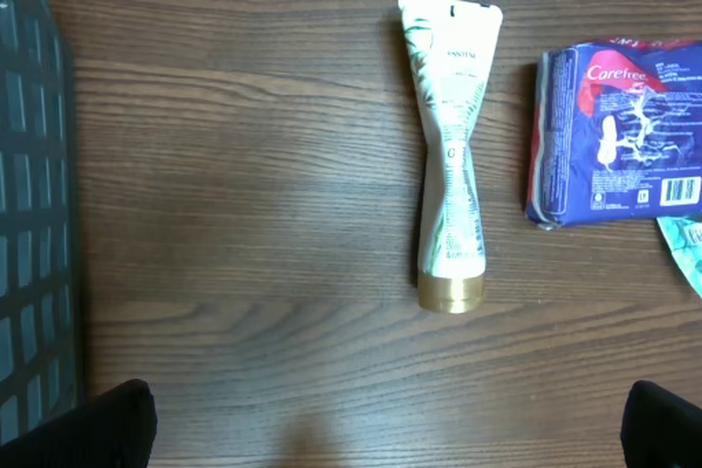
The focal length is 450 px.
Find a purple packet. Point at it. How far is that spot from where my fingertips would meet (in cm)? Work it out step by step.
Where the fingertips would meet: at (376, 406), depth ~ 9.5 cm
Purple packet: at (631, 94), depth ~ 28.9 cm
Ahead = object depth - fingertip depth = 28.9 - 9.5 = 19.4 cm
Right of the fingertips ~ 16.4 cm
Down from the fingertips ~ -13.5 cm
Distance = sqrt(ahead**2 + right**2 + down**2) = sqrt(19.4**2 + 16.4**2 + (-13.5)**2) = 28.8 cm
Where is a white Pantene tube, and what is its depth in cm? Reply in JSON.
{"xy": [451, 28], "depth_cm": 28.6}
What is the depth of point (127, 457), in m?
0.086
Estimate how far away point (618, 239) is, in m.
0.371
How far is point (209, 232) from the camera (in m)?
0.315
